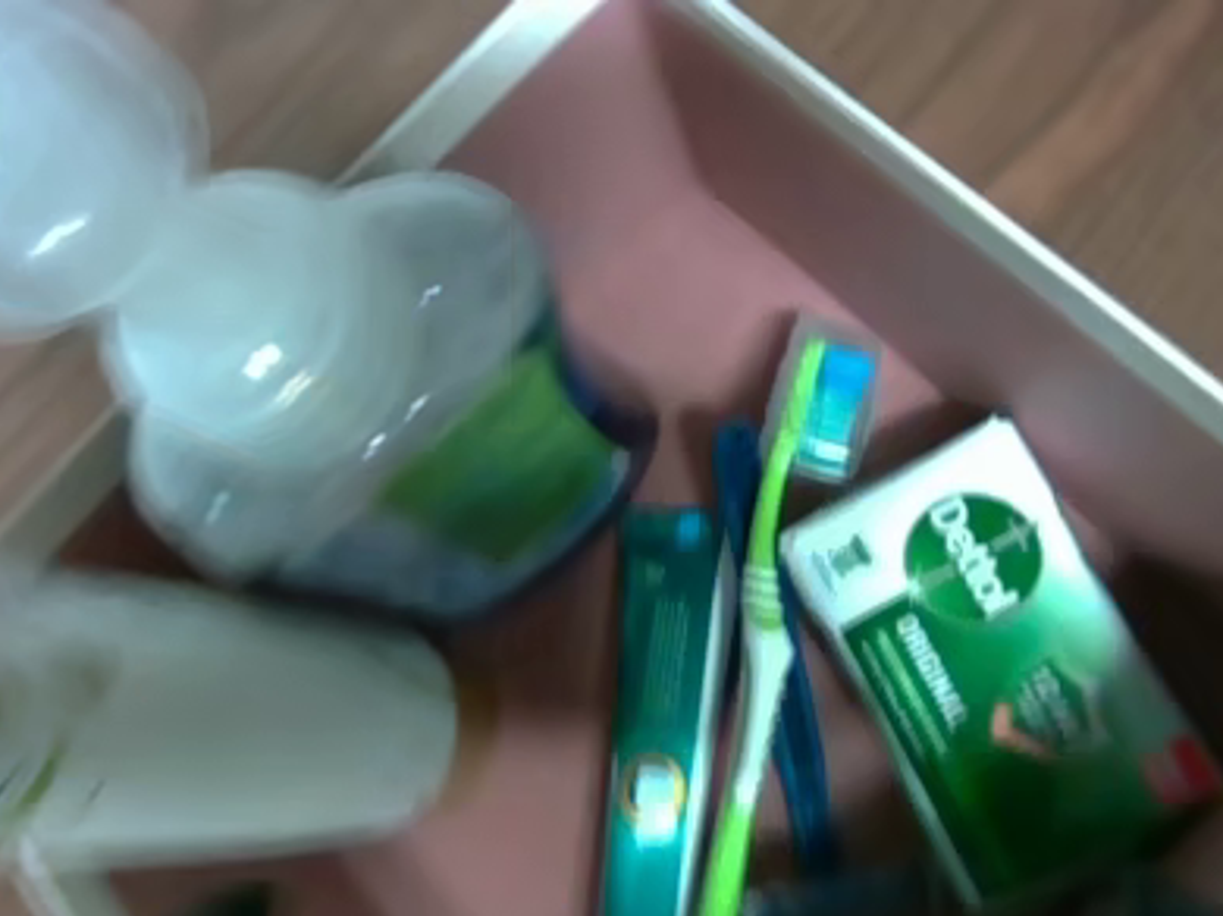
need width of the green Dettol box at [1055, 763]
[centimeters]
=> 5 cm
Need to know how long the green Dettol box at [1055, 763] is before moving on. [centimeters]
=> 9 cm
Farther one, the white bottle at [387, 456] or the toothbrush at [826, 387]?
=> the toothbrush
